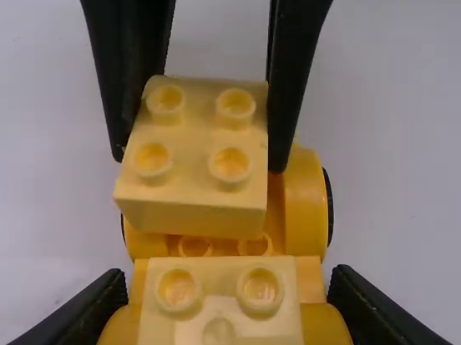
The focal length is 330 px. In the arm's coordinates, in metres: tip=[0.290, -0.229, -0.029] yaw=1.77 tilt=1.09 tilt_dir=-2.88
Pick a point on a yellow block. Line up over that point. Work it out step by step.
Yellow block: pixel (192, 180)
Where the gripper would land: (230, 285)
Error right in the picture ≈ -0.003 m
Error up in the picture ≈ 0.009 m
Picture right, in the arm's axes = (cos(yaw), sin(yaw)) = (cos(1.77), sin(1.77)) = (-0.198, 0.980)
Picture up, in the arm's axes = (-sin(yaw), cos(yaw)) = (-0.980, -0.198)
Move = error right · picture right + error up · picture up = -0.003 · (-0.198, 0.980) + 0.009 · (-0.980, -0.198) = (-0.008, -0.005) m
Target = tip + move = (0.290, -0.229) + (-0.008, -0.005) = (0.282, -0.234) m
Length of the move = √((-0.008)² + (-0.005)²) = 0.009 m
Already lined up (within 0.02 m)? 0.009 < 0.02, so yes
